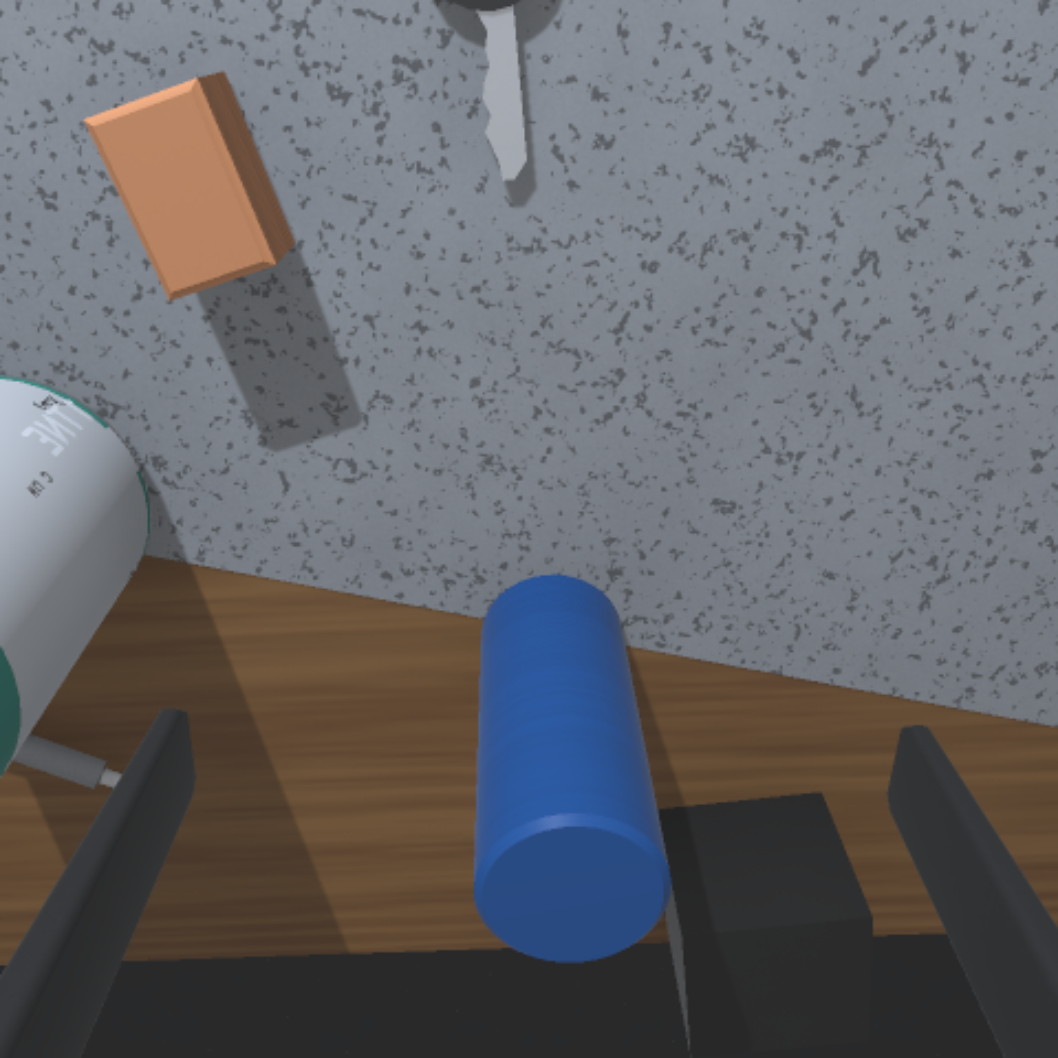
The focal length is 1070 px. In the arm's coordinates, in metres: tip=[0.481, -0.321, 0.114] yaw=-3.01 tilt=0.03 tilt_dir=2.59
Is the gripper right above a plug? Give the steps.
Plug: pixel (65, 763)
Where the gripper would land: (526, 460)
Offset right in the picture ~ -0.104 m
Offset up in the picture ~ -0.074 m
Picture right, in the arm's axes = (cos(yaw), sin(yaw)) = (cos(-3.01), sin(-3.01)) = (-0.991, -0.131)
Picture up, in the arm's axes = (-sin(yaw), cos(yaw)) = (0.131, -0.991)
Move = offset right * picture right + offset up * picture up = -0.104 * (-0.991, -0.131) + (-0.074) * (0.131, -0.991) = (0.093, 0.087) m
Goal = tip + move = (0.481, -0.321) + (0.093, 0.087) = (0.574, -0.234) m
Distance to move = sqrt(0.093**2 + 0.087**2) = 0.127 m
Lined up (within 0.02 m)? 0.127 >= 0.02, so no
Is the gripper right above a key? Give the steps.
Key: pixel (501, 84)
Where the gripper would land: (526, 460)
Offset right in the picture ~ -0.006 m
Offset up in the picture ~ 0.071 m
Picture right, in the arm's axes = (cos(yaw), sin(yaw)) = (cos(-3.01), sin(-3.01)) = (-0.991, -0.131)
Picture up, in the arm's axes = (-sin(yaw), cos(yaw)) = (0.131, -0.991)
Move = offset right * picture right + offset up * picture up = -0.006 * (-0.991, -0.131) + 0.071 * (0.131, -0.991) = (0.015, -0.070) m
Goal = tip + move = (0.481, -0.321) + (0.015, -0.070) = (0.496, -0.391) m
Distance to move = sqrt(0.015**2 + (-0.070)**2) = 0.072 m
Lined up (within 0.02 m)? 0.072 >= 0.02, so no
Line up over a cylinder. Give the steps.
Cylinder: pixel (563, 779)
Where the gripper would land: (526, 460)
Offset right in the picture ~ 0.006 m
Offset up in the picture ~ -0.026 m
Picture right, in the arm's axes = (cos(yaw), sin(yaw)) = (cos(-3.01), sin(-3.01)) = (-0.991, -0.131)
Picture up, in the arm's axes = (-sin(yaw), cos(yaw)) = (0.131, -0.991)
Move = offset right * picture right + offset up * picture up = 0.006 * (-0.991, -0.131) + (-0.026) * (0.131, -0.991) = (-0.009, 0.025) m
Goal = tip + move = (0.481, -0.321) + (-0.009, 0.025) = (0.472, -0.296) m
Distance to move = sqrt((-0.009)**2 + 0.025**2) = 0.027 m
Lined up before the move (within 0.02 m)? 0.027 >= 0.02, so no
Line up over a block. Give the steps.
Block: pixel (192, 184)
Where the gripper would land: (526, 460)
Offset right in the picture ~ -0.056 m
Offset up in the picture ~ 0.057 m
Picture right, in the arm's axes = (cos(yaw), sin(yaw)) = (cos(-3.01), sin(-3.01)) = (-0.991, -0.131)
Picture up, in the arm's axes = (-sin(yaw), cos(yaw)) = (0.131, -0.991)
Move = offset right * picture right + offset up * picture up = -0.056 * (-0.991, -0.131) + 0.057 * (0.131, -0.991) = (0.063, -0.049) m
Goal = tip + move = (0.481, -0.321) + (0.063, -0.049) = (0.544, -0.370) m
Distance to move = sqrt(0.063**2 + (-0.049)**2) = 0.080 m
Lined up before the move (within 0.02 m)? 0.080 >= 0.02, so no
